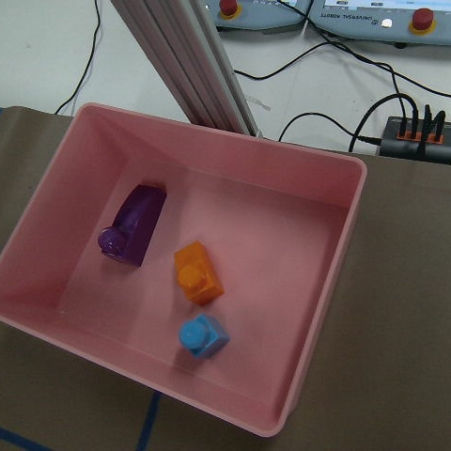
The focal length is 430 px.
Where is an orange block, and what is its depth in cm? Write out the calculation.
Pixel: (199, 282)
Endpoints: (184, 248), (207, 302)
Span in pixels = sqrt((207 - 184)^2 + (302 - 248)^2) = 59 px
Physical span ≈ 6.4 cm
Distance from the camera = focal length * physical span / span in pixels = 430 * 6.4 / 59 = 46.6 cm
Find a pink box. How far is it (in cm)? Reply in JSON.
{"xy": [270, 206], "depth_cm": 49.7}
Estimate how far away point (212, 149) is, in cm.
46.8
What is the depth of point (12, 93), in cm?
82.6
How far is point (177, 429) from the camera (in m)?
0.438
